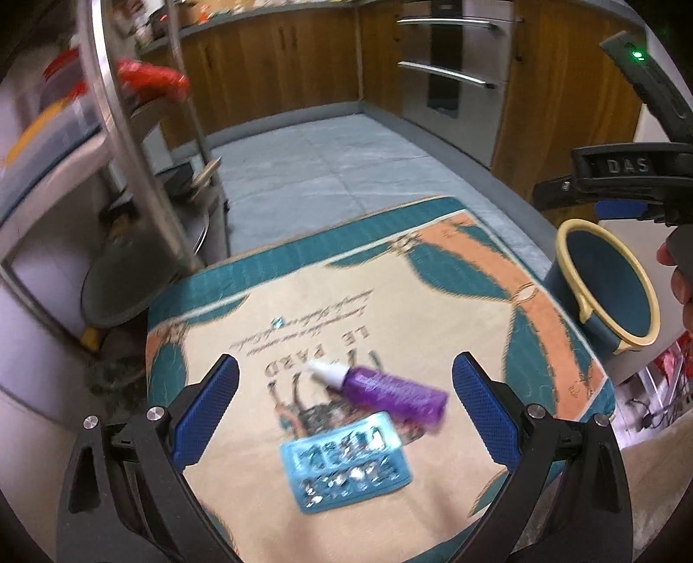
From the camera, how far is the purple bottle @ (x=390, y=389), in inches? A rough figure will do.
roughly 8 inches

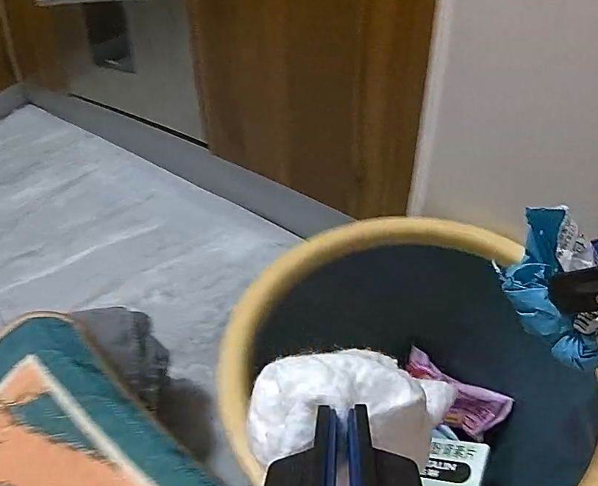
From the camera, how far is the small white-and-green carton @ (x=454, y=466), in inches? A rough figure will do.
roughly 13 inches

